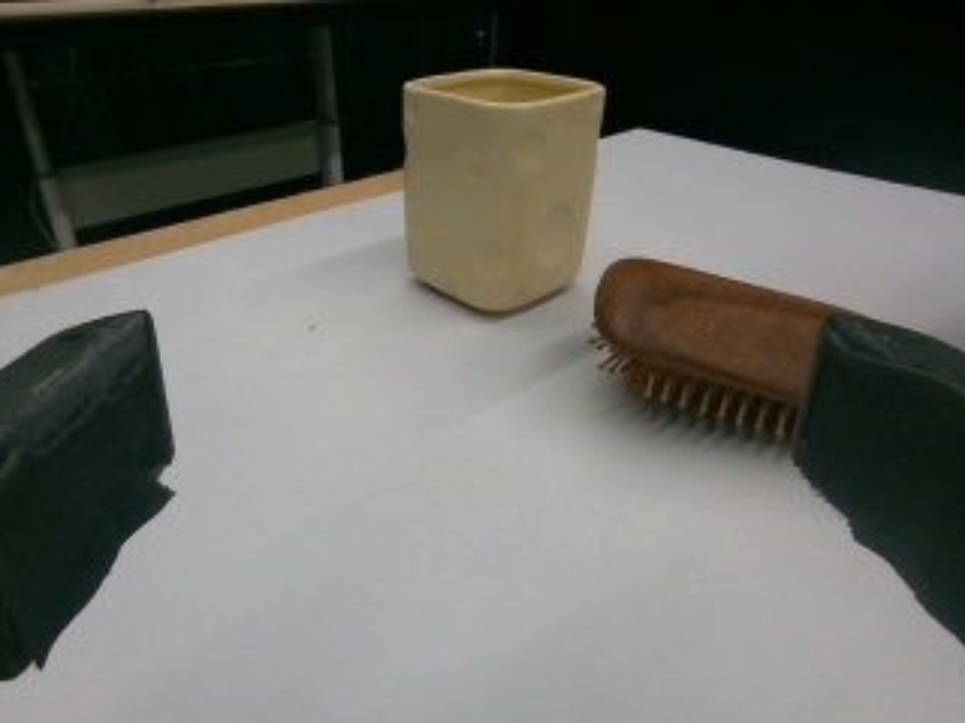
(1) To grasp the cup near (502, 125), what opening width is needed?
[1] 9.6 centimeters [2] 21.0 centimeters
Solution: 1
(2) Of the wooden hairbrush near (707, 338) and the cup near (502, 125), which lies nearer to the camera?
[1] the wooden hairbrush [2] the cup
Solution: 1
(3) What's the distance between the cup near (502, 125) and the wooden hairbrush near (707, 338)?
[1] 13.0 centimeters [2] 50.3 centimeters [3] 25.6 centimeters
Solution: 1
